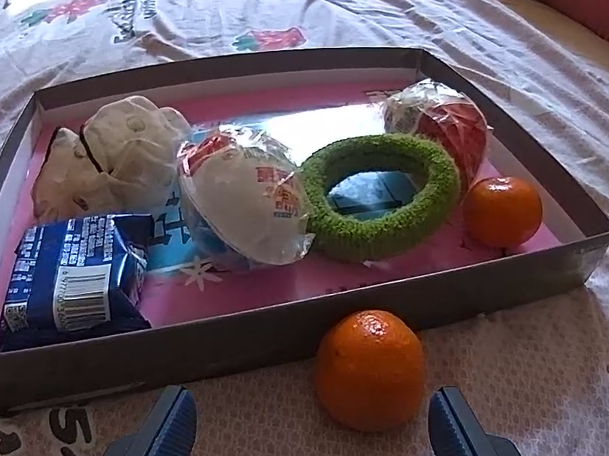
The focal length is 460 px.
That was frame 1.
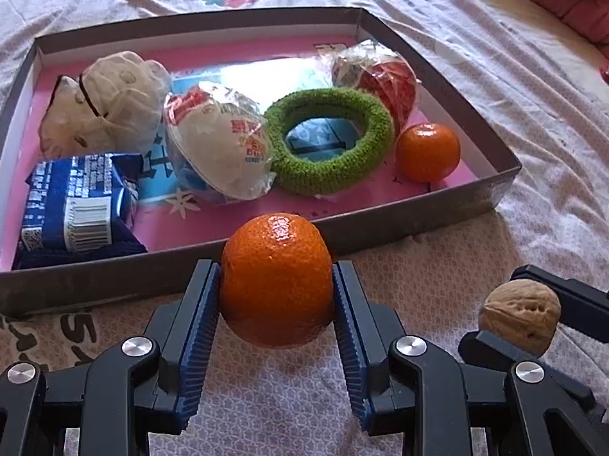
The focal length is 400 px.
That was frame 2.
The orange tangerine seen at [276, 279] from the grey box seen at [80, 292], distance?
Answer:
Estimated: 103 mm.
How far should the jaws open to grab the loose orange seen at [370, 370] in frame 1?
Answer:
About 37 mm.
